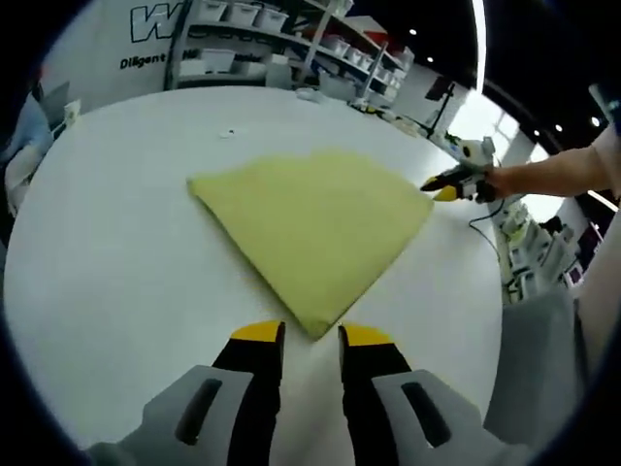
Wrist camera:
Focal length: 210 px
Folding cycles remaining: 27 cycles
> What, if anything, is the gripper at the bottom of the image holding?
The gripper does not appear to be holding anything; its two jaws are open beside the near corner of the cloth.
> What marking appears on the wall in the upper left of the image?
Dark lettering, including the word "Diligent"
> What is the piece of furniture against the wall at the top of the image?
A shelving unit
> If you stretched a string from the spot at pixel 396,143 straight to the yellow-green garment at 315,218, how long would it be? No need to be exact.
28 inches
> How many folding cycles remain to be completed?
There are 27 folding cycles remaining.
